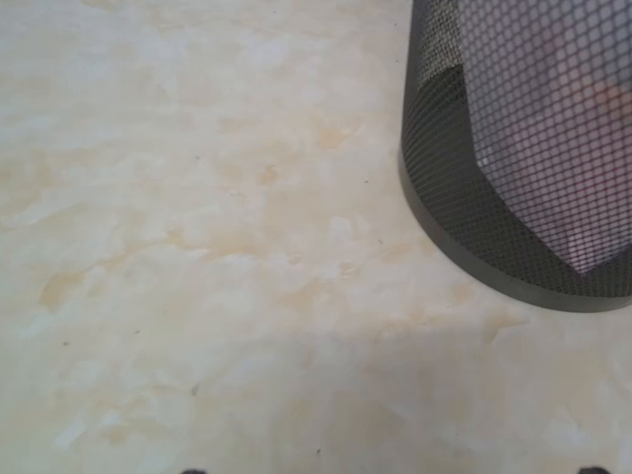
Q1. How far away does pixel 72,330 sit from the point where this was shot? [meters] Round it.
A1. 0.20

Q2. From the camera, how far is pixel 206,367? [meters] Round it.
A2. 0.19

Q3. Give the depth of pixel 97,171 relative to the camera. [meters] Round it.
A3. 0.25

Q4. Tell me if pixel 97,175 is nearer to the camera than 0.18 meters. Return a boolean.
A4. False

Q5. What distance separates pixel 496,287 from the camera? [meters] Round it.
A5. 0.20

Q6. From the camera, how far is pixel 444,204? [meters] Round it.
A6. 0.20

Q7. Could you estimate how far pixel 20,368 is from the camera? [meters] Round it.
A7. 0.19

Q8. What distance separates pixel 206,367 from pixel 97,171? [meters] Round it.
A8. 0.13

